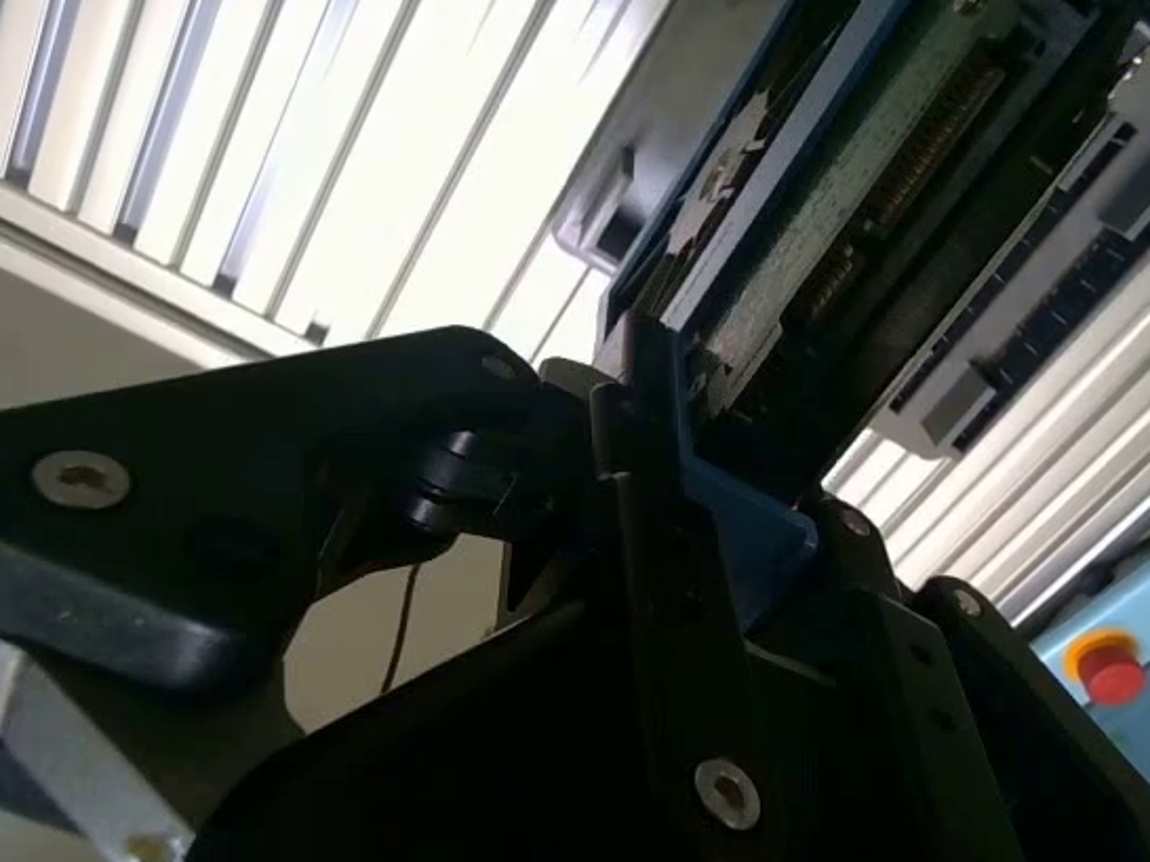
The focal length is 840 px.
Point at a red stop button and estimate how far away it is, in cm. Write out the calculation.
Location: (1111, 669)
Edge pixels: (1112, 645), (1112, 704)
Size in the image = 704 - 645 = 59 px
Real size ~ 2.9 cm
Distance = focal length * real size / size in the image = 840 * 2.9 / 59 = 41.3 cm
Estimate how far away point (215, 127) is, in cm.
31.1
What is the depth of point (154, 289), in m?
0.343
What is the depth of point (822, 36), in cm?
17.2
